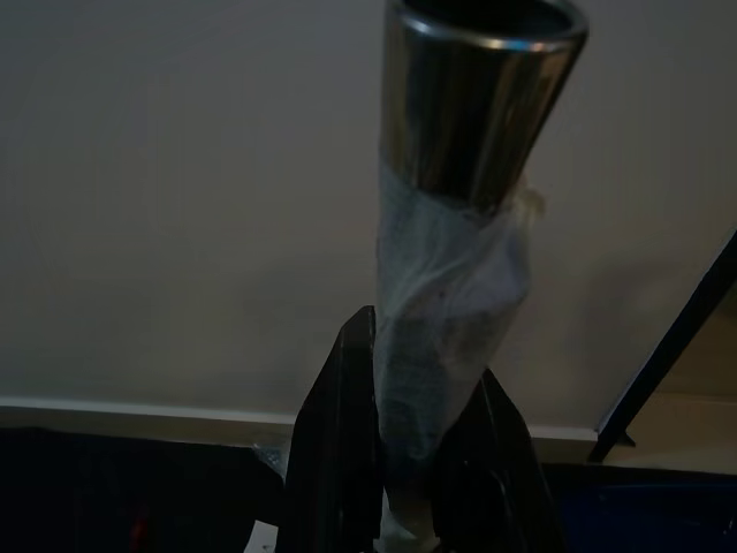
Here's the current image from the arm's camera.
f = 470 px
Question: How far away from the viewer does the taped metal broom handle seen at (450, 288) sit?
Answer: 54 millimetres.

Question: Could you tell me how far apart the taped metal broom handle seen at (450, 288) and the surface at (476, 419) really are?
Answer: 25 millimetres.

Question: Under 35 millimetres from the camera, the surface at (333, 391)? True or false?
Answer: False.

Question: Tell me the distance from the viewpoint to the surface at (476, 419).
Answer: 67 millimetres.

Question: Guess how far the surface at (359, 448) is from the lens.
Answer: 62 millimetres.

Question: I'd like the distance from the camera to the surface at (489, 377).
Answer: 75 millimetres.

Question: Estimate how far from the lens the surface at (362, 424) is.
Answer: 65 millimetres.

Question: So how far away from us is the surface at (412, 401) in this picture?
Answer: 60 millimetres.

